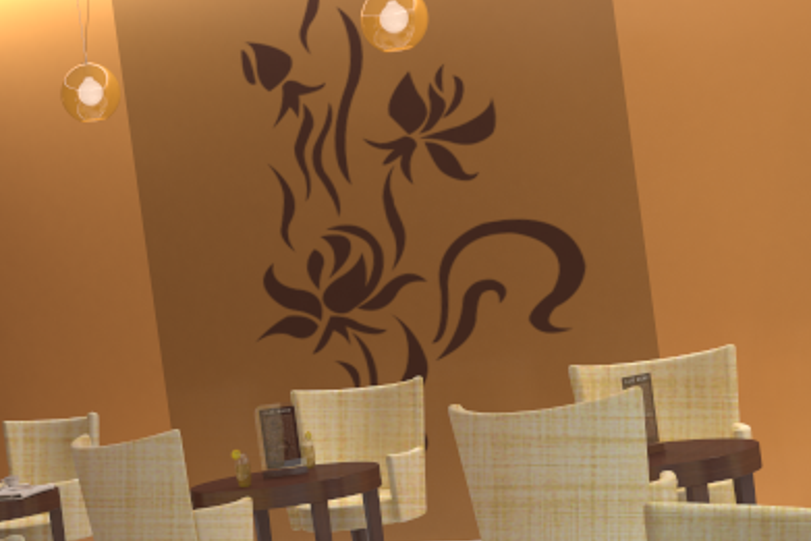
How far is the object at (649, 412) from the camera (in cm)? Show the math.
Opposite edges: (628, 375), (658, 446)
Real span ≈ 30.4 cm
Span in pixels = √((658 - 628)² + (446 - 375)²) = 77 px
Focal length ≈ 1840 px
Depth = focal length × real span / span in pixels = 1840 × 30.4 / 77 = 726.4 cm
